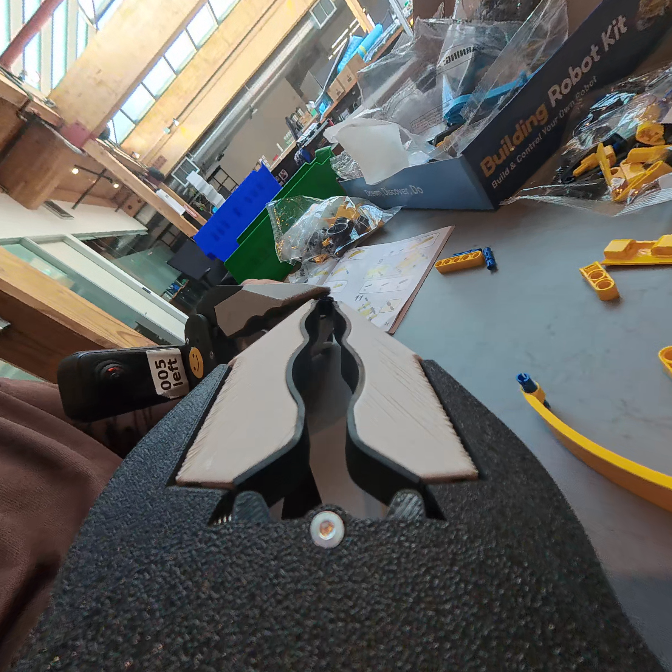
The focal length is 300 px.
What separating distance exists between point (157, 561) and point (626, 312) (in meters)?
0.191

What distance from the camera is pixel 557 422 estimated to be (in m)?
0.111

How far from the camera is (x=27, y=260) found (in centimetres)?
346.0

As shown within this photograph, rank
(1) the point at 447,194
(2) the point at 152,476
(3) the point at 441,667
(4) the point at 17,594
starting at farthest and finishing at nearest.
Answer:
(1) the point at 447,194
(4) the point at 17,594
(2) the point at 152,476
(3) the point at 441,667

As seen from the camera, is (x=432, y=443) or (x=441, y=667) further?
(x=432, y=443)

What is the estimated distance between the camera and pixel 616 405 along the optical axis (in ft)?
0.403

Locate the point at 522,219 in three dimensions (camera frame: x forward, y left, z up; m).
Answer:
(0.229, -0.137, 0.087)

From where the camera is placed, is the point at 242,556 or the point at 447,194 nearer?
the point at 242,556

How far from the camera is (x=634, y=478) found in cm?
9.3

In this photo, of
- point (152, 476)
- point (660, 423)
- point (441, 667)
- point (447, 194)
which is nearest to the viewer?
point (441, 667)

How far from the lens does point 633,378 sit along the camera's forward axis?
124mm

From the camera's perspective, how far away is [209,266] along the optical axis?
3.285 m

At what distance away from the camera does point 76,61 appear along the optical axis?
388.0 cm

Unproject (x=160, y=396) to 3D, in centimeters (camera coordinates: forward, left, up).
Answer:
(22.4, 13.1, -4.5)

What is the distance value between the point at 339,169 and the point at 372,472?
1.714 feet

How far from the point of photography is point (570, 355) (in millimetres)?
146

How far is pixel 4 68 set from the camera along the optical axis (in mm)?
3418

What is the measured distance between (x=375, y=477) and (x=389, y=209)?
1.381ft

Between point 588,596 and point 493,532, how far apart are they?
0.014 m

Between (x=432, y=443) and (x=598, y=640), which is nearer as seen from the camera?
(x=598, y=640)

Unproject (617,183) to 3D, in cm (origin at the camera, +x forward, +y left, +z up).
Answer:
(17.5, -15.8, 8.6)

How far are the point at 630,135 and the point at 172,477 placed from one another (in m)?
0.281

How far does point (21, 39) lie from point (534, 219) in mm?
5897
